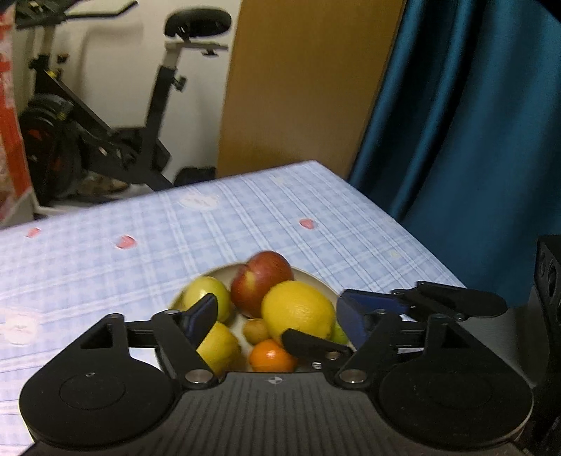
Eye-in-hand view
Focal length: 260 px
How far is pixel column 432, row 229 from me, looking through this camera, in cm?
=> It's roughly 45 cm from the lens.
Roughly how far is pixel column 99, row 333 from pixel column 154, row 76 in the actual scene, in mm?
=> I get 1190 mm.
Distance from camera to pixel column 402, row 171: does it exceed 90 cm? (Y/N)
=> N
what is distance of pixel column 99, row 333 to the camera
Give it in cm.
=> The camera is 7 cm from pixel column 99, row 333.
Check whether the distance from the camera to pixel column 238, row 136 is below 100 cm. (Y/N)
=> Y
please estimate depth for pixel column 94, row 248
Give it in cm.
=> Roughly 28 cm.
